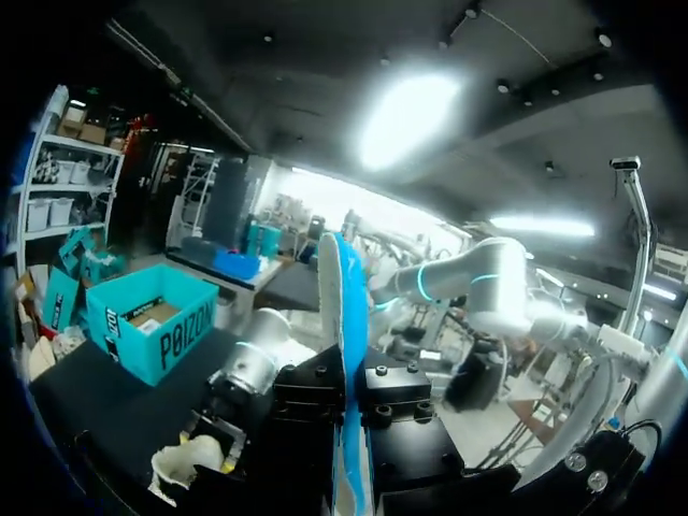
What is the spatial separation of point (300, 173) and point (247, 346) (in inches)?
254.98

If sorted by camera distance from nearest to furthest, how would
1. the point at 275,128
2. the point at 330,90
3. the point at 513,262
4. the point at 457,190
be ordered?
the point at 513,262 → the point at 330,90 → the point at 275,128 → the point at 457,190

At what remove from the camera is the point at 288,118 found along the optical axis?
12.891ft

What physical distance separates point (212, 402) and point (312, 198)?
634.0 centimetres

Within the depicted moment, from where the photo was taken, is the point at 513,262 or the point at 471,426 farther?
the point at 471,426

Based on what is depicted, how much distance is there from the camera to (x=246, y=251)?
1930 mm

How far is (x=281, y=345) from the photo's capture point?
46.1 centimetres

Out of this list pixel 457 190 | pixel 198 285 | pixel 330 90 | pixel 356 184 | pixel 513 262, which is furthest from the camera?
pixel 356 184

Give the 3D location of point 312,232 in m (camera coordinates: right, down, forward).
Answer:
(-1.092, -0.912, 6.292)

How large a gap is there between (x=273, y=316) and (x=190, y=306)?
10.32 inches

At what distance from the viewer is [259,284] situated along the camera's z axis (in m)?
1.426

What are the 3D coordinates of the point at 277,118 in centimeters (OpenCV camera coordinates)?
(-158.5, -316.8, 399.0)

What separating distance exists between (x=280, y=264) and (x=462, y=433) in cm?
232.7

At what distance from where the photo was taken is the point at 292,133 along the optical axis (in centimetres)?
473.4

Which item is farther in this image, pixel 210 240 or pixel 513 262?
pixel 210 240

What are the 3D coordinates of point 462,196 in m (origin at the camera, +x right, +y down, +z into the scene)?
(2.920, -1.806, 5.249)

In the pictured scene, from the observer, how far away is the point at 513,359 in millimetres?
2100

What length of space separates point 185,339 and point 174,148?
4724 millimetres

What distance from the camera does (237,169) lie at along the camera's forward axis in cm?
159.7

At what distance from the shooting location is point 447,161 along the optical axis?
356.2 cm

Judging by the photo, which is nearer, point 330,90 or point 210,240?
point 210,240

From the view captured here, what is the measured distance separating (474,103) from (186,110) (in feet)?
15.383

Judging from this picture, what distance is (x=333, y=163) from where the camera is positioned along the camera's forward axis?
225.36 inches
